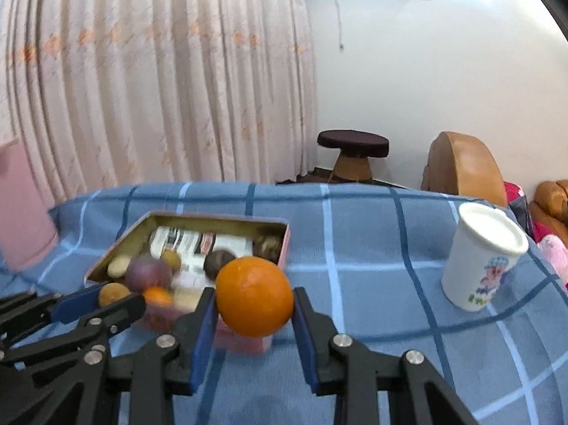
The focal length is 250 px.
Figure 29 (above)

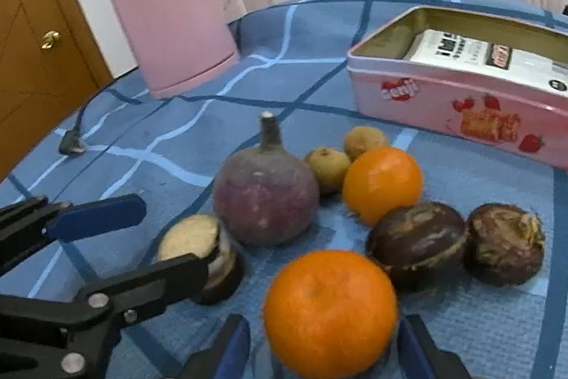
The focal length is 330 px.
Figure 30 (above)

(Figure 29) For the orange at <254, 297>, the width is 3cm.
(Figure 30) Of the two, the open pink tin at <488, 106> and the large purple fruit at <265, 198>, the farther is the open pink tin.
